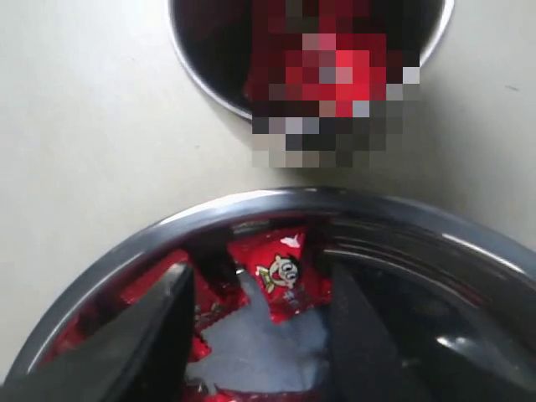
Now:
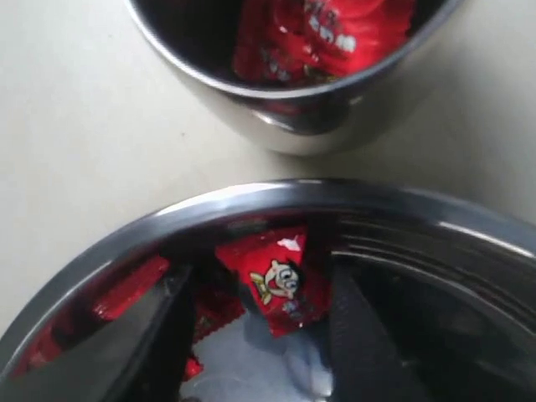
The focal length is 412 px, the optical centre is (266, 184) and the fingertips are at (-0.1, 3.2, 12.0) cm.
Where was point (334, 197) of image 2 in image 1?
[328, 202]
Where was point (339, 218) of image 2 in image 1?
[332, 220]
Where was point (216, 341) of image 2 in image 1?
[224, 326]
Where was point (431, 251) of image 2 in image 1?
[409, 250]
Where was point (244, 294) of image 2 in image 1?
[250, 284]
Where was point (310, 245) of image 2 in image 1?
[307, 243]
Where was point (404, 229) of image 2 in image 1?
[386, 231]
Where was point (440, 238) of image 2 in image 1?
[416, 239]
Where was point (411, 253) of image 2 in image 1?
[392, 251]
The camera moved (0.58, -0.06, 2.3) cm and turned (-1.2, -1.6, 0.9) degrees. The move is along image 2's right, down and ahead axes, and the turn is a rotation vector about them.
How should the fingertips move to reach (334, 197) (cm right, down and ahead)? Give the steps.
Same point in image 1: (328, 202)
Lens distortion: small
Without the rotation = (328, 202) rotated by (1.2, 1.6, -0.9) degrees = (340, 192)
Shift in x = 340 - 334 = 6 px, too small to triangulate
Estimated depth: about 10.4 cm
Right of the camera = (x - centre x) * depth / focal length = (334 - 266) * 10.4 / 412 = 1.7 cm
Down from the camera = (y - centre y) * depth / focal length = (197 - 184) * 10.4 / 412 = 0.3 cm
Offset = (right, down, depth) - fingertips = (1.7, 0.3, 10.4) - (-0.1, 3.2, 12.0) = (1.8, -2.9, -1.6) cm
Would the fingertips close on that exact spot? no
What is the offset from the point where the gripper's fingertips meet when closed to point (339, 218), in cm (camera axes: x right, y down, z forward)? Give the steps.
Same point in image 1: (332, 220)
Lens distortion: small
Without the rotation = (332, 220) rotated by (1.2, 1.6, -0.9) degrees = (344, 210)
Shift in y = 210 - 218 = -8 px, too small to triangulate
Estimated depth: about 11.2 cm
Right of the camera = (x - centre x) * depth / focal length = (339 - 266) * 11.2 / 412 = 2.0 cm
Down from the camera = (y - centre y) * depth / focal length = (218 - 184) * 11.2 / 412 = 0.9 cm
Offset = (right, down, depth) - fingertips = (2.0, 0.9, 11.2) - (-0.1, 3.2, 12.0) = (2.1, -2.3, -0.8) cm
Would the fingertips close on that exact spot? no
